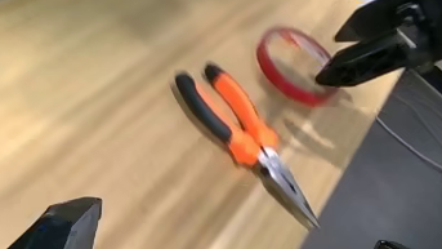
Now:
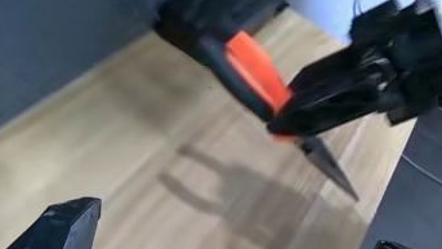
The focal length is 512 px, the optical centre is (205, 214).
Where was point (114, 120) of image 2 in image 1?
[98, 20]
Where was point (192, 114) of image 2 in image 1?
[181, 26]
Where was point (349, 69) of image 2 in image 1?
moved
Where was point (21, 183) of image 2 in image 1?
out of view
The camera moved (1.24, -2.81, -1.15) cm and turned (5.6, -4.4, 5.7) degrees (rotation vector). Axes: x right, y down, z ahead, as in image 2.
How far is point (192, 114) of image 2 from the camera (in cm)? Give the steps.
In image 1: (181, 26)
Lens distortion: small
Corrected for the turn = (181, 26) rotated by (-5.6, 4.4, -5.7) degrees = (205, 82)
Disparity in y = 82 - 114 = -32 px
Pixels from centre = 82 - 214 = -132 px
Depth = (focal length * move down - pixels from centre * move ahead) / disparity = (512 * (-2.81) - (-132) * (-1.15)) / (-32) = (-1438.72 - 151.8) / (-32) = -1590.52 / (-32) = 49.7 cm
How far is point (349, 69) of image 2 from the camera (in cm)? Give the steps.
In image 1: it moved, so can't triangulate
Depth by eye: about 33.4 cm
